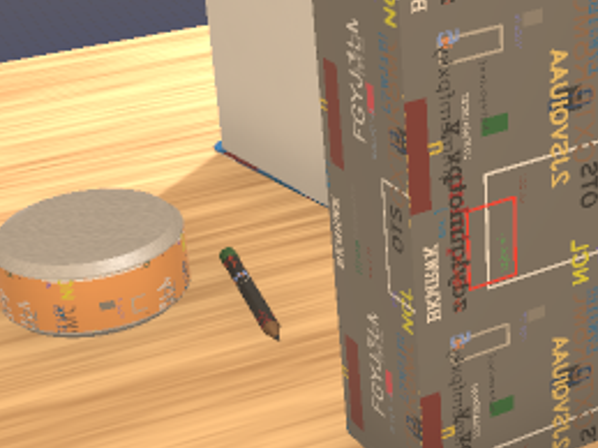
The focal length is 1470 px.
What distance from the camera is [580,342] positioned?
50.6cm

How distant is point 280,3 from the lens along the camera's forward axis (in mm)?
708

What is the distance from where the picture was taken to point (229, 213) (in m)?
0.734

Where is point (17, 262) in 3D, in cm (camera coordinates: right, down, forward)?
(-11.9, 1.6, 62.6)

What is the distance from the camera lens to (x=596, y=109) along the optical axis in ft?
1.547

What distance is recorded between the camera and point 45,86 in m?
0.925

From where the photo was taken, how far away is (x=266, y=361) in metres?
0.602

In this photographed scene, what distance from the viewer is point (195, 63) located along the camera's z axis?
942mm

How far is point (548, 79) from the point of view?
0.458m
